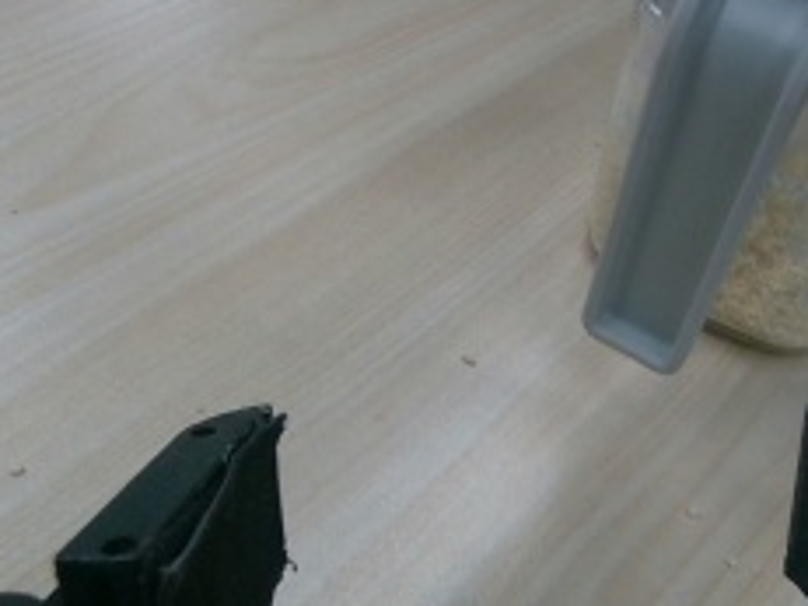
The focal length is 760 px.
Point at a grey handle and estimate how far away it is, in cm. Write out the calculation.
Position in the image: (753, 26)
Edges: (646, 114), (768, 175)
Apparent size = √((768 − 646)² + (175 − 114)²) = 136 px
Physical size ≈ 2.1 cm
Depth = focal length × physical size / apparent size = 760 × 2.1 / 136 = 11.7 cm
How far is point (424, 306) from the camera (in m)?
0.186
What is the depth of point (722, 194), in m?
0.122
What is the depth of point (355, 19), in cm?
26.5
